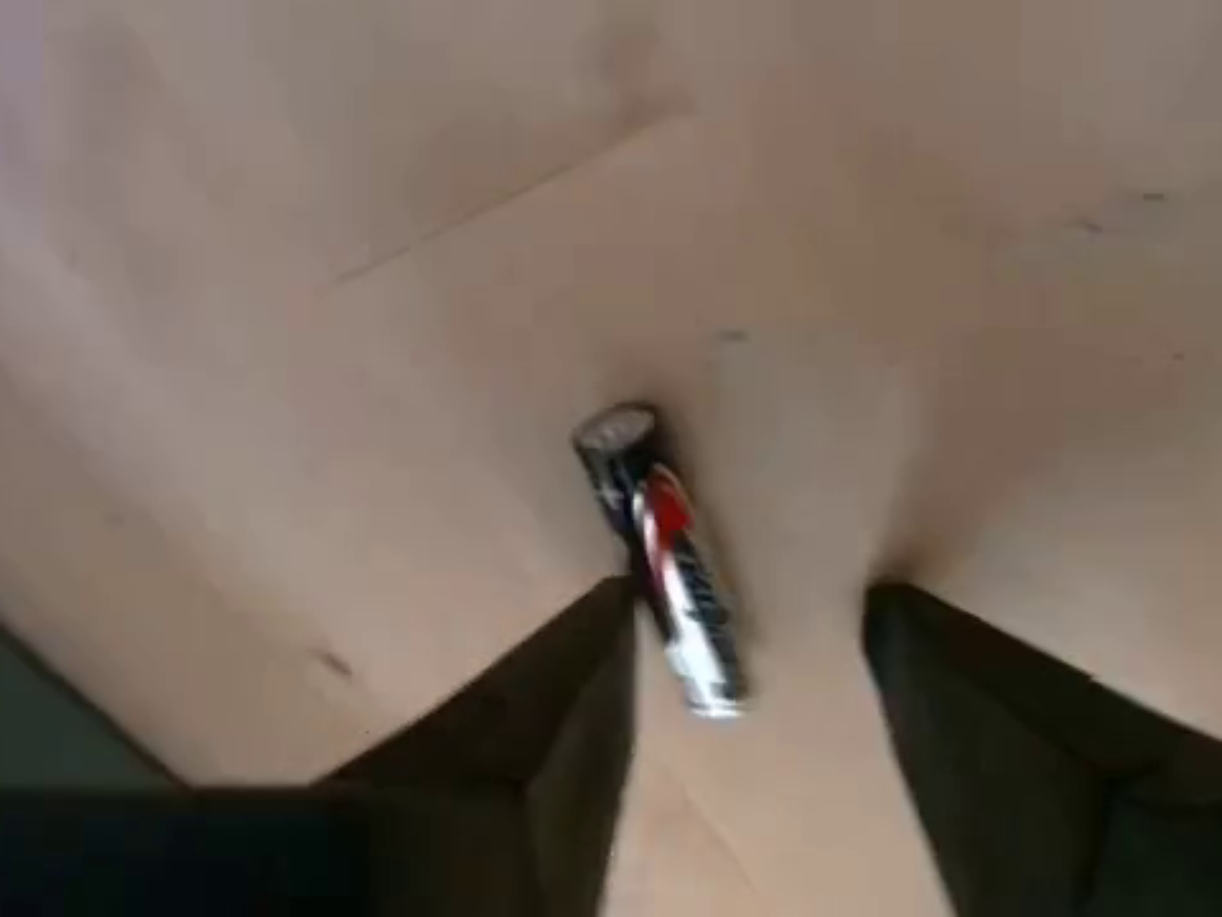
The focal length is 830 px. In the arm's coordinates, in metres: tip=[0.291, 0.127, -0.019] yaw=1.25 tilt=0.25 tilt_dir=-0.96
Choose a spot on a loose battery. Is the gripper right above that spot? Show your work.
Loose battery: pixel (663, 559)
Where the gripper would land: (777, 610)
Gap right in the image ≈ -0.011 m
Gap up in the image ≈ 0.023 m
Image right, in the arm's axes = (cos(yaw), sin(yaw)) = (cos(1.25), sin(1.25)) = (0.315, 0.949)
Image up, in the arm's axes = (-sin(yaw), cos(yaw)) = (-0.949, 0.315)
Move = gap right × image right + gap up × image up = -0.011 × (0.315, 0.949) + 0.023 × (-0.949, 0.315) = (-0.025, -0.003) m
Goal = tip + move = (0.291, 0.127) + (-0.025, -0.003) = (0.266, 0.124) m
Distance to move = √((-0.025)² + (-0.003)²) = 0.025 m
Lined up (within 0.02 m)? 0.025 ≥ 0.02, so no
